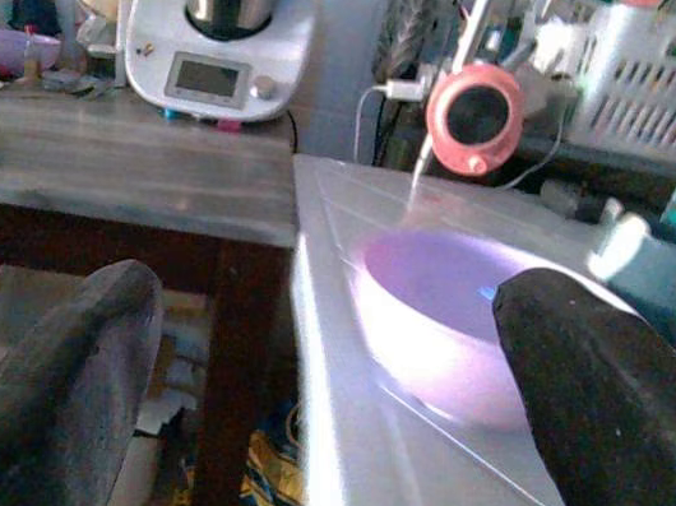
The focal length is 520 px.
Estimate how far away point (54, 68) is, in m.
0.87
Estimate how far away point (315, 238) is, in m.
0.43
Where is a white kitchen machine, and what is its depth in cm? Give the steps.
Position in the image: (220, 28)
Endpoints: (128, 40), (311, 40)
Size in pixels = 311 - 128 = 183 px
Physical size ~ 27.4 cm
Distance = focal length * physical size / size in pixels = 520 * 27.4 / 183 = 77.9 cm
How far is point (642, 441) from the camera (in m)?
0.06
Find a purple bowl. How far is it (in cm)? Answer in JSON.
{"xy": [1, 47], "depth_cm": 80.4}
